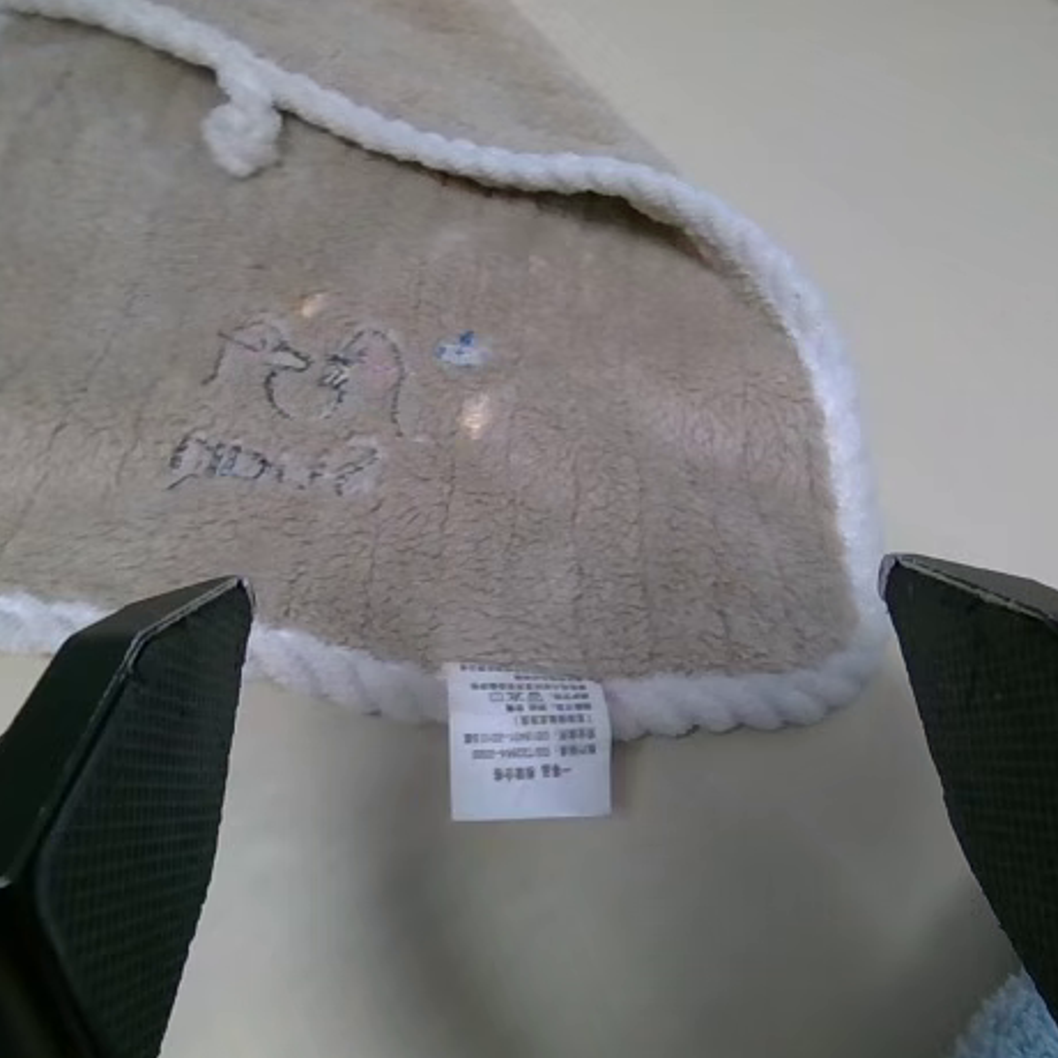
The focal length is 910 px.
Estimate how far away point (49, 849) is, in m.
0.058
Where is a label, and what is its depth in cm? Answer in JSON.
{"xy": [530, 741], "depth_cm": 14.1}
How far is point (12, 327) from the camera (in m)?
0.177
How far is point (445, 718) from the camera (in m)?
0.142
